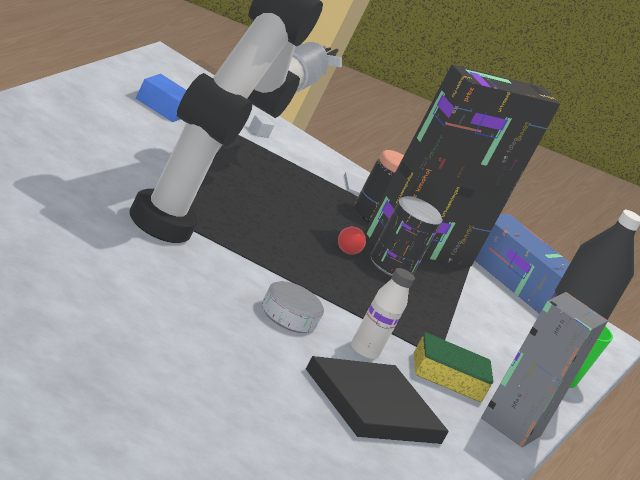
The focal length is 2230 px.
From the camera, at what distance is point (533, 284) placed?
3.58m

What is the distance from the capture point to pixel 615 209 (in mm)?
6768

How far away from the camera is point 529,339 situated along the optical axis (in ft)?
10.15

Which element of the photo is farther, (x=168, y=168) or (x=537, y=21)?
(x=537, y=21)

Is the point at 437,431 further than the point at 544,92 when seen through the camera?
No

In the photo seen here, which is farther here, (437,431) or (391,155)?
(391,155)

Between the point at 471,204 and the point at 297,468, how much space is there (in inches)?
33.91

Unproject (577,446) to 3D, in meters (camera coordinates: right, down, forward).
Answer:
(0.600, 0.481, 5.196)

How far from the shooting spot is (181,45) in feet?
20.75

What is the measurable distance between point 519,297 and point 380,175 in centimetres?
30.2

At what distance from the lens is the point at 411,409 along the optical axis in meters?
3.02

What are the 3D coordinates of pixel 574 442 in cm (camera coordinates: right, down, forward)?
(59.4, 47.3, 520.8)

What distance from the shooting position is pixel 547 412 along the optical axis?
3.13 m

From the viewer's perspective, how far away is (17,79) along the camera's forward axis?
5596 mm

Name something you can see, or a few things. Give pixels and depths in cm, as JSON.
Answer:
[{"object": "block", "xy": [261, 126], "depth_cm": 368.9}, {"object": "box", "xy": [522, 261], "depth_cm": 358.6}]

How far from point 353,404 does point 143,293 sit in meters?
0.32

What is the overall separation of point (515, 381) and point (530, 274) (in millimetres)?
488

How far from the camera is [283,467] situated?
2778mm
